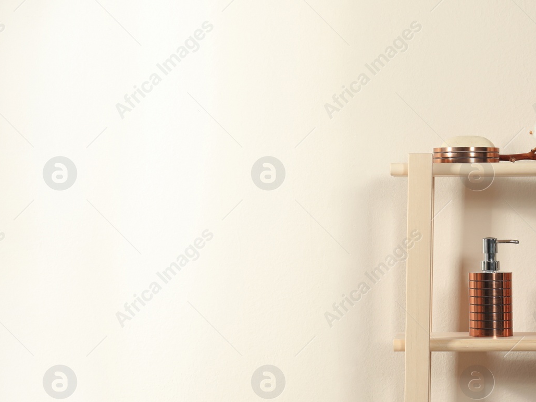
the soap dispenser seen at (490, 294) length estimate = 0.17 metres
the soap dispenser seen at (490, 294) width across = 0.07 metres
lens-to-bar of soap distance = 1.33 metres
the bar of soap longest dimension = 0.09 metres
